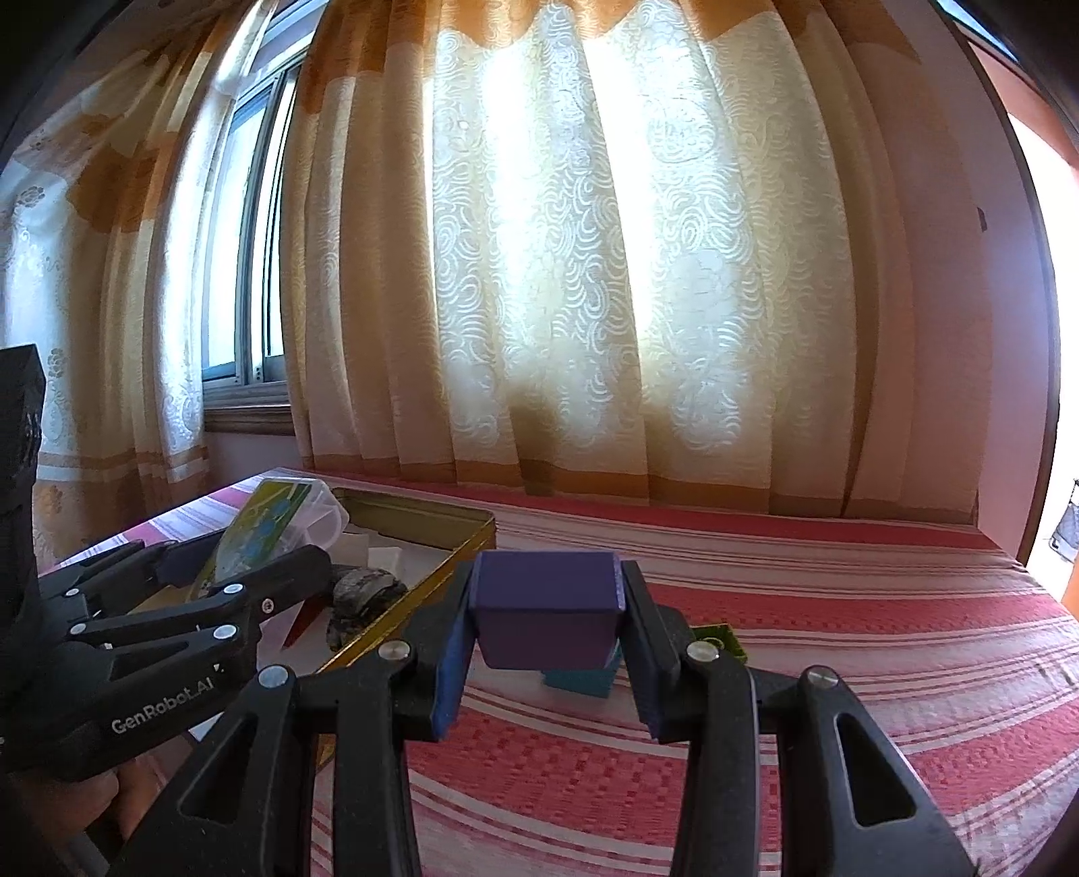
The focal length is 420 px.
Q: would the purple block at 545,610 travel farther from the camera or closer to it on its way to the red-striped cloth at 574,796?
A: Farther.
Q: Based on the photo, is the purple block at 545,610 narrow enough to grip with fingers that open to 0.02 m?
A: No.
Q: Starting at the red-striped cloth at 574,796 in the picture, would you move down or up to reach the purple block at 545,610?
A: Up.
